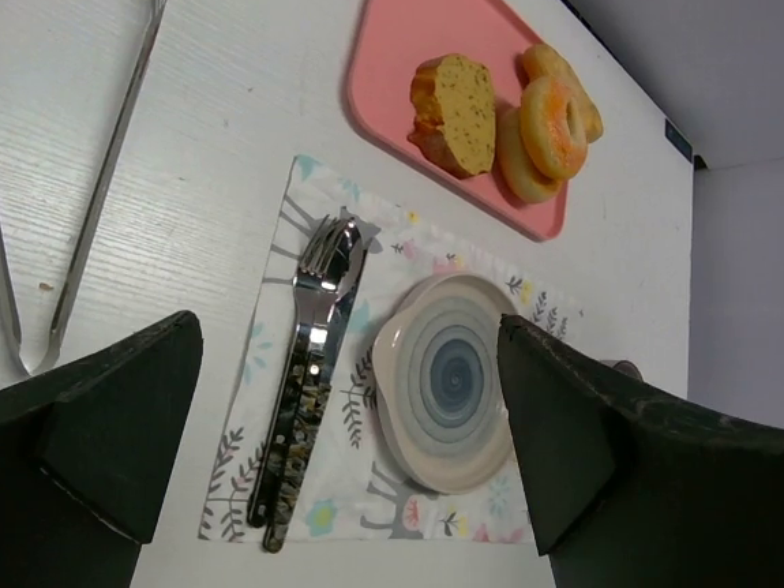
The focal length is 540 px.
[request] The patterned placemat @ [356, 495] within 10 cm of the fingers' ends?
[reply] no
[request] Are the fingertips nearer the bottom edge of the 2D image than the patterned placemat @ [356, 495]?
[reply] no
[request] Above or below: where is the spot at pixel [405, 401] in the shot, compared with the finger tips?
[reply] below
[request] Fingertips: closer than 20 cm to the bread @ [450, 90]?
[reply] no
